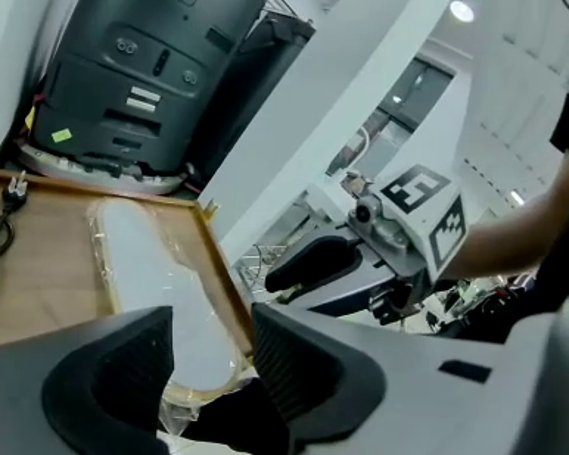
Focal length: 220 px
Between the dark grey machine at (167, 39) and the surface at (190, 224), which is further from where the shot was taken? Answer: dark grey machine at (167, 39)
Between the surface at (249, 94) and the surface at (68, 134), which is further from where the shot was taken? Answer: surface at (249, 94)
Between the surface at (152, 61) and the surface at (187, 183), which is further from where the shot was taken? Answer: surface at (187, 183)
